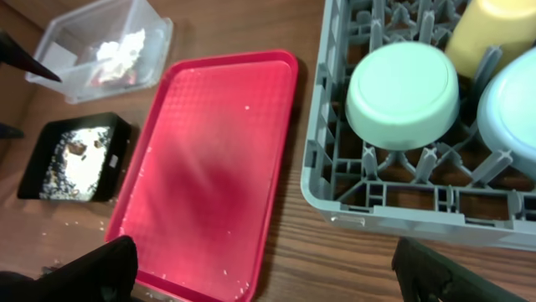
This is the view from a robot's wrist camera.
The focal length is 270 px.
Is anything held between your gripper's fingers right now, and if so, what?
Nothing
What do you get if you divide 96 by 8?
Dividing 96 by 8 gives 12.
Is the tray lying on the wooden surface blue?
No, it's red.
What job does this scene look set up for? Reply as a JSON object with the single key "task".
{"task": "loading or unloading dishes in a rack"}
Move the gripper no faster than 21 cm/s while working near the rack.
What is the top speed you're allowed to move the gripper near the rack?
You may move the gripper at up to 21 cm/s near the rack.
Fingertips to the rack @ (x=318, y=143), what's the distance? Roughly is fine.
8 inches.
